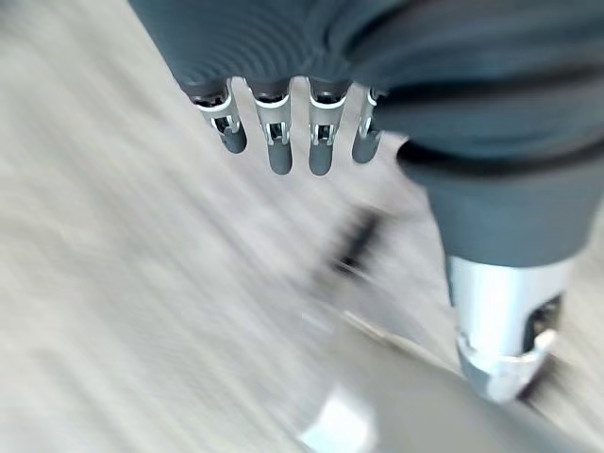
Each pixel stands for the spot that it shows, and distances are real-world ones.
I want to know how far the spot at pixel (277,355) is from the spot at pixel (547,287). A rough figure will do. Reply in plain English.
Straight-line distance, the spot at pixel (277,355) to the spot at pixel (547,287): 44 centimetres.
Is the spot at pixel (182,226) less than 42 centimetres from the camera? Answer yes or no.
No
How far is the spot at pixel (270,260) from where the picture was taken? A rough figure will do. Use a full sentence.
From where the picture was taken, the spot at pixel (270,260) is about 51 centimetres away.
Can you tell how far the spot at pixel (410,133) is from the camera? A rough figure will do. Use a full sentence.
Seen from the camera, the spot at pixel (410,133) lies at a depth of 9 centimetres.
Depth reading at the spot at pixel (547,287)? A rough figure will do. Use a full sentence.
Relative to the camera, the spot at pixel (547,287) sits at a depth of 13 centimetres.
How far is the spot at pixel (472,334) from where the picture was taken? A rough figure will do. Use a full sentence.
The spot at pixel (472,334) has a depth from the camera of 17 centimetres.
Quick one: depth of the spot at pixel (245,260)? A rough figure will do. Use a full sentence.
The depth of the spot at pixel (245,260) is 51 centimetres.
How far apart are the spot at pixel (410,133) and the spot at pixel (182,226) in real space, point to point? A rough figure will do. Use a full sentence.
The direct distance between the spot at pixel (410,133) and the spot at pixel (182,226) works out to 50 centimetres.
